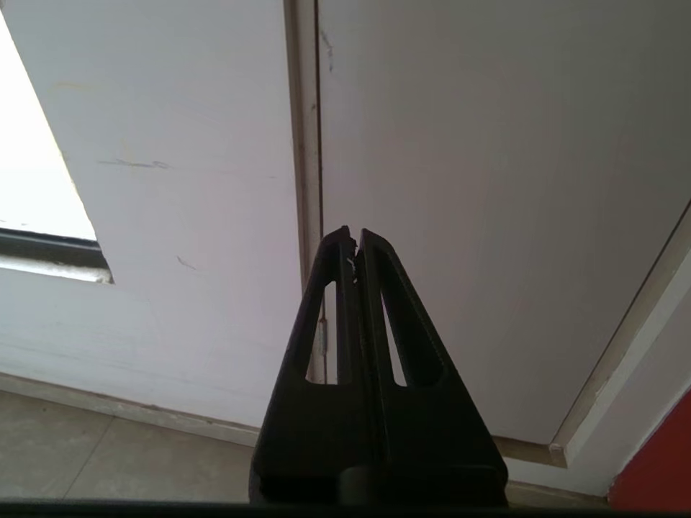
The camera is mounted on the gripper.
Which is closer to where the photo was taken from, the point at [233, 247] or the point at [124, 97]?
The point at [124, 97].

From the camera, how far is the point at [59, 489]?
109.5 centimetres.

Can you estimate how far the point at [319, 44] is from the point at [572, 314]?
57.1 centimetres.

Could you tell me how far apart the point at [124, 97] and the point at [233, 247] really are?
28.0 centimetres.

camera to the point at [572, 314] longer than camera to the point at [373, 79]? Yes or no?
Yes.

